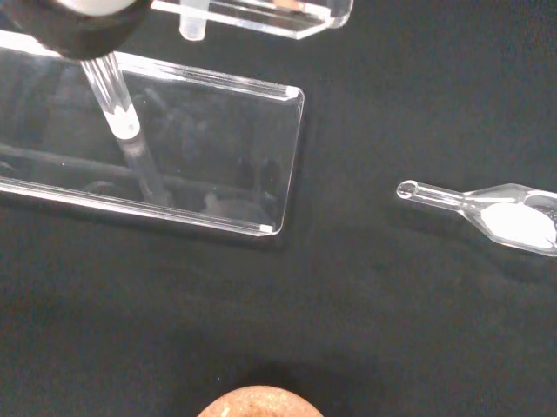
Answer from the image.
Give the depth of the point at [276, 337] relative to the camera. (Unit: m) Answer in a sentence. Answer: The point at [276, 337] sits about 0.284 m away.
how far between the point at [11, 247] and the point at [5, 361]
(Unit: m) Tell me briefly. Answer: 0.060 m or so.
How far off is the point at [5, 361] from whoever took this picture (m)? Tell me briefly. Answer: Around 0.269 m.
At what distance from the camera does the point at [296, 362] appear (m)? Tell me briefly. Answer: Close to 0.281 m.
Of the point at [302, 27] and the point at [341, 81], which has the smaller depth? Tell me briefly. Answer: The point at [302, 27], I think.
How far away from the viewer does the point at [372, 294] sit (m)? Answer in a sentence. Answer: The depth is 0.297 m.
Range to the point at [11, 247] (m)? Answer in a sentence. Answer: I'd estimate 0.287 m.
